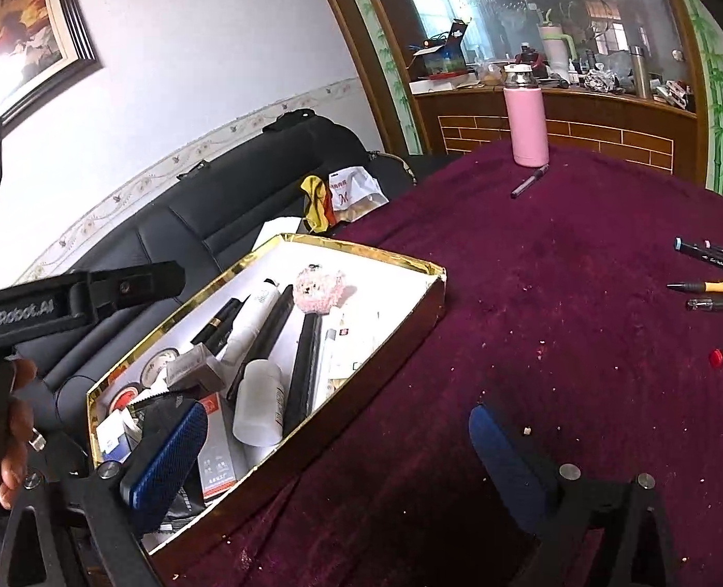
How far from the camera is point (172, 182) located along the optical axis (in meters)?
1.090

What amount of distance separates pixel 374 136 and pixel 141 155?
1.243m

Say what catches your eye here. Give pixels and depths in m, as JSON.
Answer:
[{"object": "small white bottle", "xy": [259, 398], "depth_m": 0.205}]

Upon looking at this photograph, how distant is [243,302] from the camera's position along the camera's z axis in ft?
1.098

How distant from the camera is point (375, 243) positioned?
0.389 metres

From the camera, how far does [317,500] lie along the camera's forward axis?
0.169m

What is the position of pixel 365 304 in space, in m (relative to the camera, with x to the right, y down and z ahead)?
(0.004, 0.010, 0.290)

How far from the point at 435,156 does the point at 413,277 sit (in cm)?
119.5

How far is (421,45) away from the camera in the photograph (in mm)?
960

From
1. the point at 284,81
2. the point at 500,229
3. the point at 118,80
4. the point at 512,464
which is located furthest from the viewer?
the point at 284,81

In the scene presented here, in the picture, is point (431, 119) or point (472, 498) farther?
point (431, 119)

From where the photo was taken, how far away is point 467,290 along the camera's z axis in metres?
0.284

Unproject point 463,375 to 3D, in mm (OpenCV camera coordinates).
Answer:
(75, 58, 216)

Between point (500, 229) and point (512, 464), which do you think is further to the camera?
point (500, 229)

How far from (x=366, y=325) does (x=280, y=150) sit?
1157 mm

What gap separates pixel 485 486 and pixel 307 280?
0.765 feet

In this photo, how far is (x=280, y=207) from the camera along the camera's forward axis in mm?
1172

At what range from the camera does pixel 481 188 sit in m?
0.438
